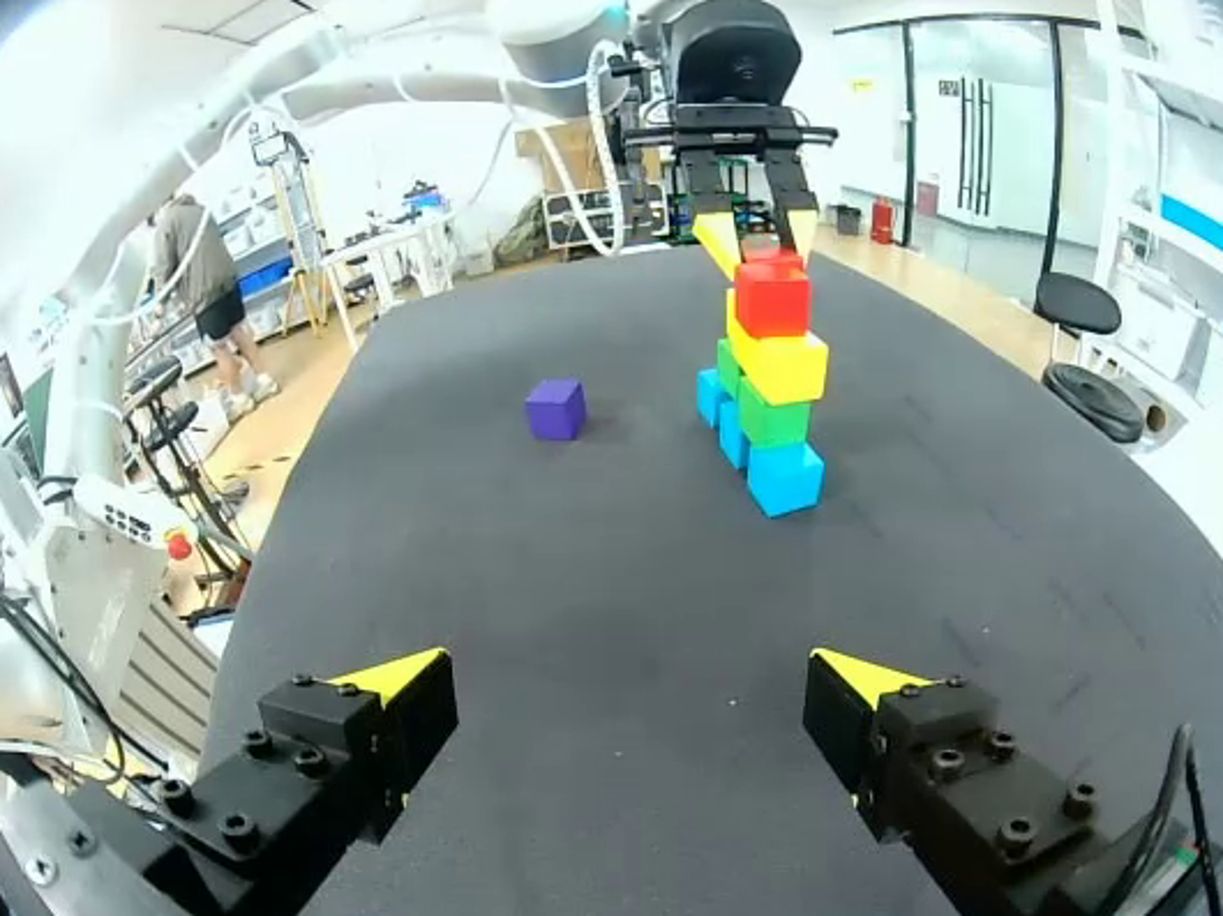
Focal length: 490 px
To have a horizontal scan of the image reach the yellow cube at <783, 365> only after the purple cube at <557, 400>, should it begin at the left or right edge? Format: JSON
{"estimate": "left"}
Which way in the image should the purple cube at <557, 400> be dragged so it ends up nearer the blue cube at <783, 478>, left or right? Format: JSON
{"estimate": "right"}
